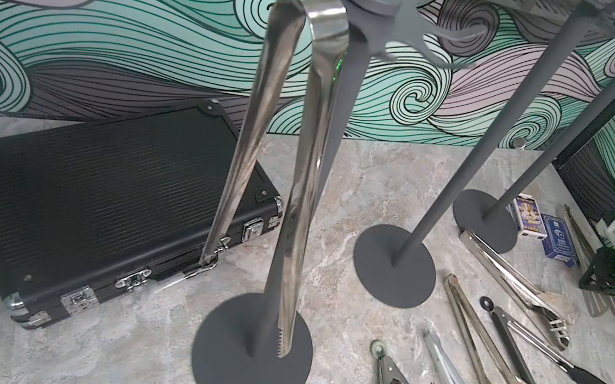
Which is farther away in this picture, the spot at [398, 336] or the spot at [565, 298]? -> The spot at [565, 298].
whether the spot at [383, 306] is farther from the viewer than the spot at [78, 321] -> Yes.
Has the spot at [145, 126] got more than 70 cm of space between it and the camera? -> No.
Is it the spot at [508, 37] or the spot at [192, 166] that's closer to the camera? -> The spot at [192, 166].
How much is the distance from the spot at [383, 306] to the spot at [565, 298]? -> 37.1 cm.
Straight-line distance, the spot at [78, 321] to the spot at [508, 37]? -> 76.2 cm.
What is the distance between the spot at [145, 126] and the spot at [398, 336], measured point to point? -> 44.6 cm.
